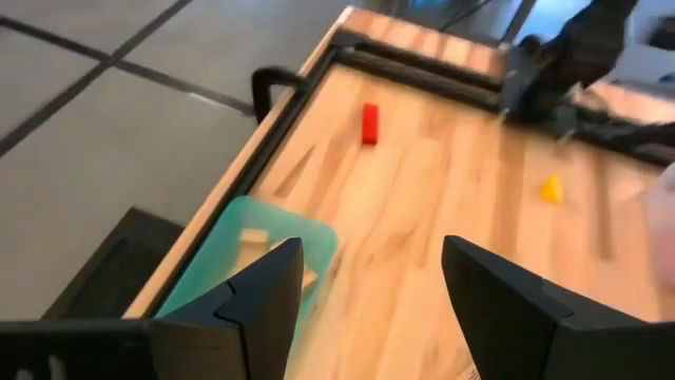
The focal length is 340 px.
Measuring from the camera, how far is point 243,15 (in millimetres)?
2147

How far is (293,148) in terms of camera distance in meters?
0.513

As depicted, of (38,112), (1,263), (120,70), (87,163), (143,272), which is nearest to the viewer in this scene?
(143,272)

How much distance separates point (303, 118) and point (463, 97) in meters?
0.283

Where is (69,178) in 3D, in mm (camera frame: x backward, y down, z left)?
(-1403, -62, 1128)

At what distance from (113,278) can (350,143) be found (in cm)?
51.9

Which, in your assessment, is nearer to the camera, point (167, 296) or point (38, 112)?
point (167, 296)

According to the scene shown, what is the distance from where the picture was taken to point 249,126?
1639mm

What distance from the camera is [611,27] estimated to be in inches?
17.38

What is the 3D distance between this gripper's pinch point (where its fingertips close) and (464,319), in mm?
33

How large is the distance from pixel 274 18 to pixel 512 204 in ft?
6.914

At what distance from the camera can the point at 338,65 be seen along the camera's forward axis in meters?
0.625

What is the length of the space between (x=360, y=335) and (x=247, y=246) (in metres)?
0.162

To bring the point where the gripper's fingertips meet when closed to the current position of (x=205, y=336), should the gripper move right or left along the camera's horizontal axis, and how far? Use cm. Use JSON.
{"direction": "left", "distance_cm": 2.9}

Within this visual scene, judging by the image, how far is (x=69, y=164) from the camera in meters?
1.443

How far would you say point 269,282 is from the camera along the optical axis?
0.074 metres

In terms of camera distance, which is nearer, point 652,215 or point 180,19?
point 652,215

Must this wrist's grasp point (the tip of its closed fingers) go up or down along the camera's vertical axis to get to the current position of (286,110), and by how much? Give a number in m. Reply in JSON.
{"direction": "up", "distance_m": 0.150}

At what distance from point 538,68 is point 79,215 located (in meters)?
1.564

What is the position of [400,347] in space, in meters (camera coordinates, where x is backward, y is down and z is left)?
(-0.374, 0.169, -0.065)

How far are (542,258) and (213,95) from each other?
1683 mm

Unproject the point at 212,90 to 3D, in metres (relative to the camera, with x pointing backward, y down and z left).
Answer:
(-1.753, -0.533, 0.661)

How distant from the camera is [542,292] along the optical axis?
6.8 centimetres

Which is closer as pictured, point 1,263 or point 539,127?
point 539,127

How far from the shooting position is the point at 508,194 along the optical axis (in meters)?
0.501

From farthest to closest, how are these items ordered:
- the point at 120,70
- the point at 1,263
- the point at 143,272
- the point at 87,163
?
the point at 120,70, the point at 87,163, the point at 1,263, the point at 143,272

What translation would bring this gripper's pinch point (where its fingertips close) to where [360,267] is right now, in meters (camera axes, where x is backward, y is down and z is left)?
(-0.311, 0.071, -0.014)
